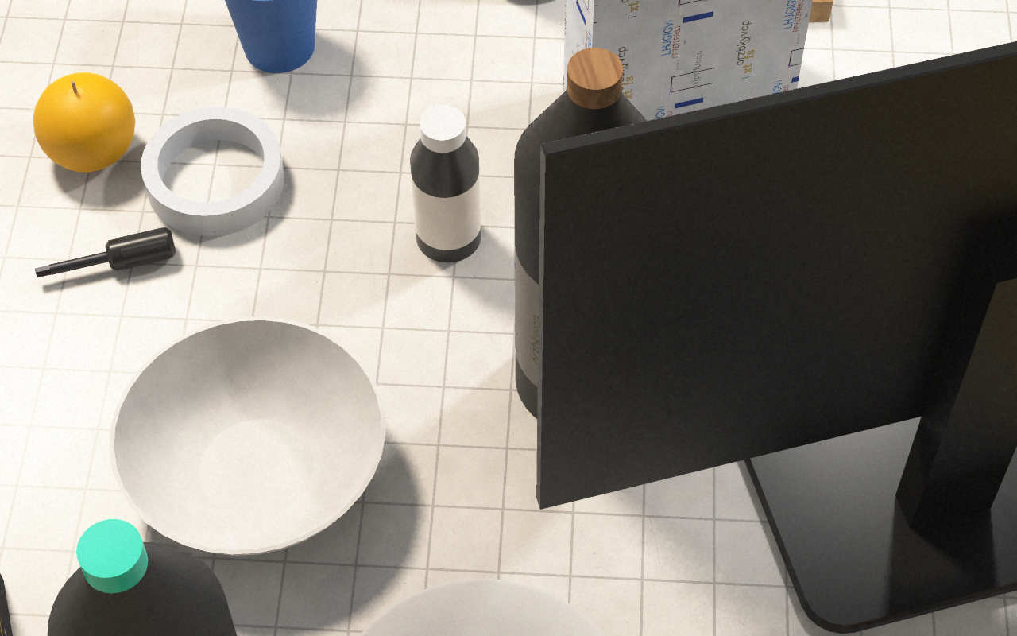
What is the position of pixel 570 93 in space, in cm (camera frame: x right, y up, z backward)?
(3.4, 12.2, -104.3)

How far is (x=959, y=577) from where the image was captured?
1199mm

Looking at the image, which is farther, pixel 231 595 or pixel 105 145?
pixel 105 145

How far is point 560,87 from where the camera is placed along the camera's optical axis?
1439 mm

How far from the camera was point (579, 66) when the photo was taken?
3.408 feet

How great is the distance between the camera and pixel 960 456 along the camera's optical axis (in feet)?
3.781

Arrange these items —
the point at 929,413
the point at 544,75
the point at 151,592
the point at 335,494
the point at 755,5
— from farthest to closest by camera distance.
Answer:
the point at 544,75, the point at 755,5, the point at 335,494, the point at 929,413, the point at 151,592

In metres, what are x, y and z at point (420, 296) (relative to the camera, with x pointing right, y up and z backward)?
(-0.061, 0.015, -1.333)

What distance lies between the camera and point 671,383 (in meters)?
1.043

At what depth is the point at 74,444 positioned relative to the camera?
126.9cm

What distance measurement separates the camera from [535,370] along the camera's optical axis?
1229 mm

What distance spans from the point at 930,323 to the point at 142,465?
50.3cm

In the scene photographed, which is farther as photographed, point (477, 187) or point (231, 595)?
point (477, 187)

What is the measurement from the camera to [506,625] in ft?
3.880

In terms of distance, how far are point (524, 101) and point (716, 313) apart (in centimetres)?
47.3

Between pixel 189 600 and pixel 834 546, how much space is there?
1.517ft

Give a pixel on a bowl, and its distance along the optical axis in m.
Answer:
(247, 436), 1.267 m

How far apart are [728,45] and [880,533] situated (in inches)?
14.24
